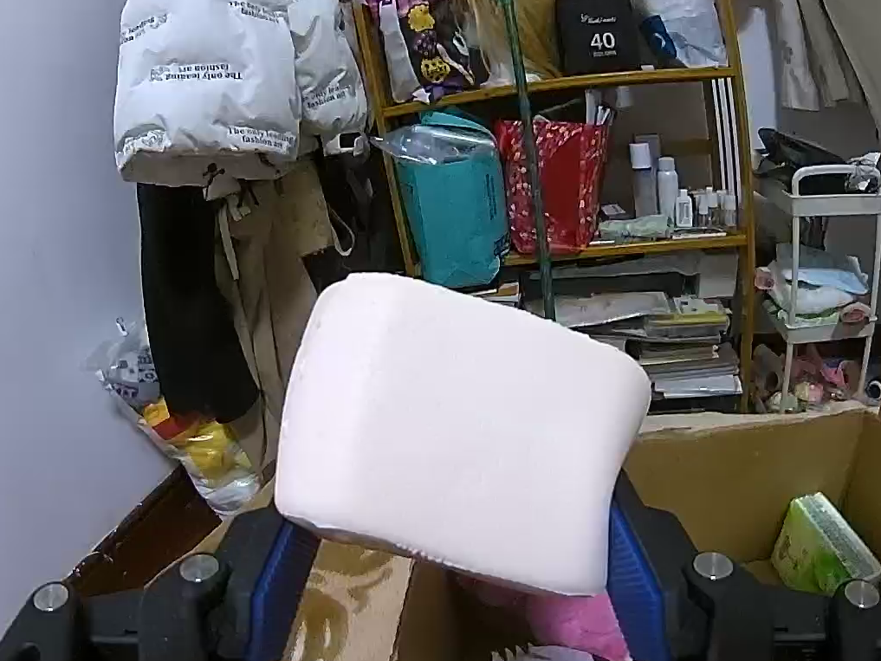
1. After rotating this photo by 360 degrees, is the pale pink foam block located at <455, 430> to the left or right of the green tissue pack?
Left
2. If fog creeps into the image from the top edge, which of the green tissue pack or the pale pink foam block located at <455, 430> is swallowed first?
The pale pink foam block
3. With the photo rotated by two full turns, is the pale pink foam block located at <455, 430> to the left or right of the white cart?
Left
4. Suppose the green tissue pack and the white cart were shifted, keeping their distances from the camera, so it looked straight through both. Which would be at the back, the green tissue pack or the white cart?
The white cart
5. If the photo is rotated 90 degrees clockwise, which ends up farther right: the green tissue pack or the white cart?
The white cart
